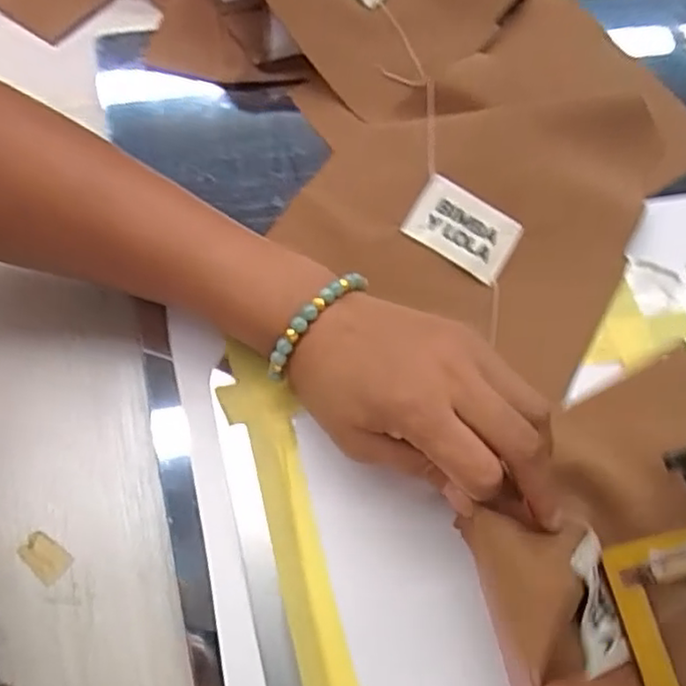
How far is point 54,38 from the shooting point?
1.571 ft

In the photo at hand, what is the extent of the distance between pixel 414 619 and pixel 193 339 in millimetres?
181

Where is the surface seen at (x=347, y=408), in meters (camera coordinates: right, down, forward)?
(0.002, 0.030, 0.292)

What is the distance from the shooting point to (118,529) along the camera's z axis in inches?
13.13

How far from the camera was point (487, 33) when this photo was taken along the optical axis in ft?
1.554

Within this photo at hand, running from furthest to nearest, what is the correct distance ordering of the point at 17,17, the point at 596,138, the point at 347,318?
the point at 17,17, the point at 596,138, the point at 347,318

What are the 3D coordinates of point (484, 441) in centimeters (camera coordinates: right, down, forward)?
(5.9, 4.2, 27.3)

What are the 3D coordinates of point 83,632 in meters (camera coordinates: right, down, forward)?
(-0.125, 0.141, 0.307)

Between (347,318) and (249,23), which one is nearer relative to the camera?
(347,318)

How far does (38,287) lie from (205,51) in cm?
18.0

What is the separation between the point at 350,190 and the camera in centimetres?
40.5

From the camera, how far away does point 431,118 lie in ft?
1.400

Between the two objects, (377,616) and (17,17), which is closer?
(377,616)

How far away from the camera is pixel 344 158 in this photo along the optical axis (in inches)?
16.53

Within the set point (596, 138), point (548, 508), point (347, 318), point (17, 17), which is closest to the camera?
point (548, 508)

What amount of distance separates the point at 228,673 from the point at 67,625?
8.1 cm

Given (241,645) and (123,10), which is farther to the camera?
(123,10)

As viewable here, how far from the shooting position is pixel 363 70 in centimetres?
45.5

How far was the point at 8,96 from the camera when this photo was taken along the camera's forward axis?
32.7 cm

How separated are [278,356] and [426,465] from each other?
0.088m

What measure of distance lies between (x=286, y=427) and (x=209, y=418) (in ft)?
0.135

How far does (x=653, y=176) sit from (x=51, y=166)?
0.349 meters

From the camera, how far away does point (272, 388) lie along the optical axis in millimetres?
346
